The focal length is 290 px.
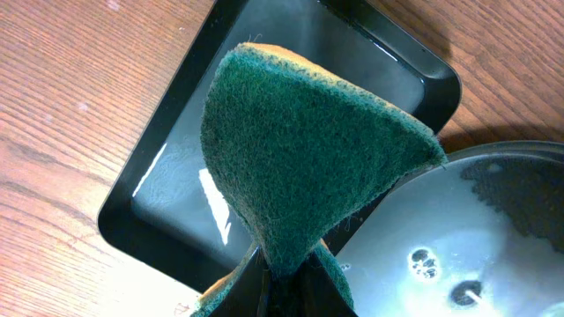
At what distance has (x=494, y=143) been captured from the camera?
0.844 feet

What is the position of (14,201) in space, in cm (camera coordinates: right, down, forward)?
(-26.0, 4.1, 27.4)

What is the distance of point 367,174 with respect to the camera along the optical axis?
7.4cm

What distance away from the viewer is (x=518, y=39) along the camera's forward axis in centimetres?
24.0

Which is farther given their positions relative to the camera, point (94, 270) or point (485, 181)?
point (94, 270)

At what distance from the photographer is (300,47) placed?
23.8 centimetres

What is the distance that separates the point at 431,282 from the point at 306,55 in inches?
10.23

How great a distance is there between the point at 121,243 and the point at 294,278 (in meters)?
0.225

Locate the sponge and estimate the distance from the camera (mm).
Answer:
(300, 151), 70 mm

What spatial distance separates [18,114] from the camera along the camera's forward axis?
9.89 inches

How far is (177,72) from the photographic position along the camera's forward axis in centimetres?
20.5

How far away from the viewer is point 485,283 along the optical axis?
0.969 feet

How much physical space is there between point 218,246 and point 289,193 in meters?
0.238

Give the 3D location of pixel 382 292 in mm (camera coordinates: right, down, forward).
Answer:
(103, 141, 299)

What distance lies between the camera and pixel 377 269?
0.291 m

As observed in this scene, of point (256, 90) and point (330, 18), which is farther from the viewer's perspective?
point (330, 18)

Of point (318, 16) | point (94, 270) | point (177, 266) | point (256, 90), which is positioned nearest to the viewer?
point (256, 90)

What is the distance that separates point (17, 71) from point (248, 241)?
25.2 centimetres
